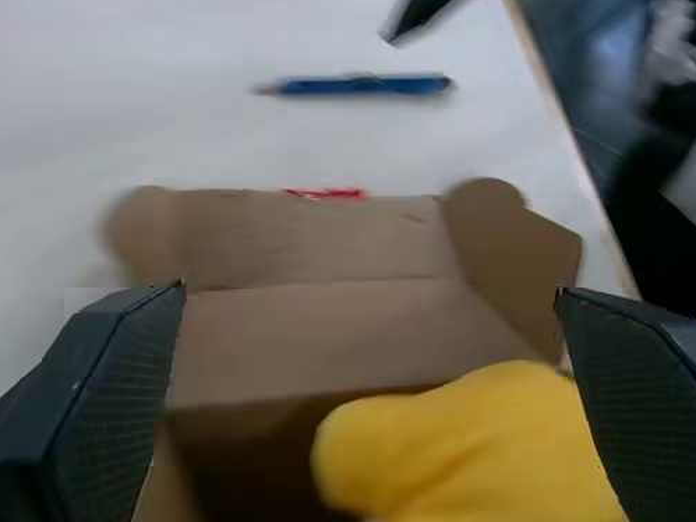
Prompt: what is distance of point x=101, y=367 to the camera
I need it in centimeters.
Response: 6.5 cm

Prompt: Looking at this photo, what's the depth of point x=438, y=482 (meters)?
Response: 0.141 m

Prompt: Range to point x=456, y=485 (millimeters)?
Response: 138 mm

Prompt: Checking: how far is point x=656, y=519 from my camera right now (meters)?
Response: 0.073 m

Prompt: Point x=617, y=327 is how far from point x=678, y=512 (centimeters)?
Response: 2.6 cm

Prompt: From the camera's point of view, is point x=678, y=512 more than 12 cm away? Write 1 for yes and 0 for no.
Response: 0

